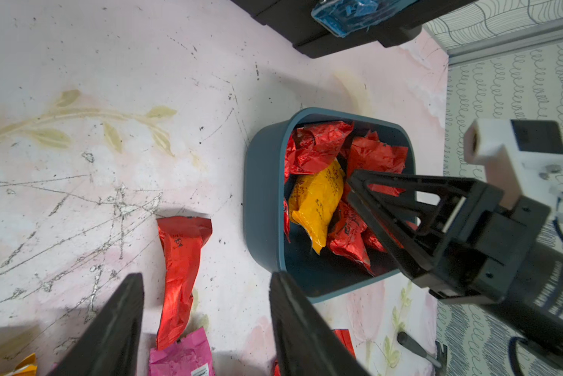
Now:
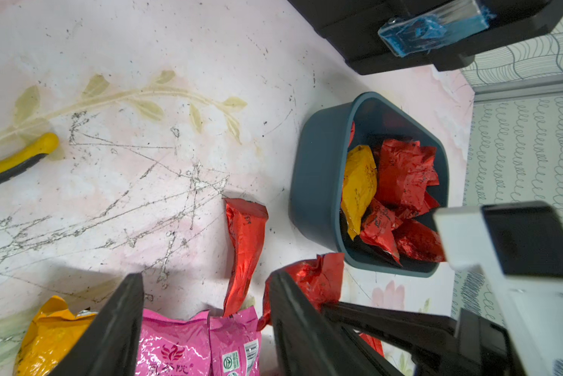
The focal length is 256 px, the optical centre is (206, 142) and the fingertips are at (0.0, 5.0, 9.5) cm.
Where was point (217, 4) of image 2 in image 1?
[126, 6]
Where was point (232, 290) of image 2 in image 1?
[164, 320]
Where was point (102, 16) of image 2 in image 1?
out of view
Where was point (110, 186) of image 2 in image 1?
[11, 231]
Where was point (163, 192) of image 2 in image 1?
[81, 225]
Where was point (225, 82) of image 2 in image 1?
[145, 92]
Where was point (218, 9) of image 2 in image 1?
[127, 11]
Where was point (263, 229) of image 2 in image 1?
[199, 249]
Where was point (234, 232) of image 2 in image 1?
[166, 256]
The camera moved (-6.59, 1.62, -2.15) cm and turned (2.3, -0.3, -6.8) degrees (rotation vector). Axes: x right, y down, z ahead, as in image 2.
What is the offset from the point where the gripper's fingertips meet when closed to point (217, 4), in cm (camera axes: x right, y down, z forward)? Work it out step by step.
Same point in image 1: (126, 6)
Lens distortion: small
Corrected for the turn = (126, 6) rotated by (-2.3, 0.3, 6.8) degrees = (145, 11)
Disparity in x = 145 - 217 = -72 px
Pixels from centre = 145 - 206 = -61 px
Depth = (focal length * move right - pixels from centre * move ahead) / disparity = (256 * (-6.59) - (-61) * (-2.15)) / (-72) = (-1687.04 - 131.15) / (-72) = -1818.19 / (-72) = 25.3 cm
Right of the camera ~ 1.1 cm
Down from the camera ~ -12.7 cm
Offset = (right, down, depth) - fingertips = (1.1, -12.7, 25.3) - (0.0, 5.0, 9.5) = (1.1, -17.7, 15.8) cm
Between the fingers? no
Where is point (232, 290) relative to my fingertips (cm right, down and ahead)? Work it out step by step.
Same point in image 1: (164, 320)
Lens distortion: small
Corrected for the turn = (164, 320) rotated by (-2.3, 0.3, 6.8) degrees = (142, 329)
Disparity in x = 142 - 232 = -90 px
Pixels from centre = 142 - 206 = -64 px
Depth = (focal length * move right - pixels from centre * move ahead) / disparity = (256 * (-6.59) - (-64) * (-2.15)) / (-90) = (-1687.04 - 137.6) / (-90) = -1824.64 / (-90) = 20.3 cm
Right of the camera ~ 2.0 cm
Down from the camera ~ 11.0 cm
Offset = (right, down, depth) - fingertips = (2.0, 11.0, 20.3) - (0.0, 5.0, 9.5) = (2.0, 6.0, 10.8) cm
Between the fingers? no
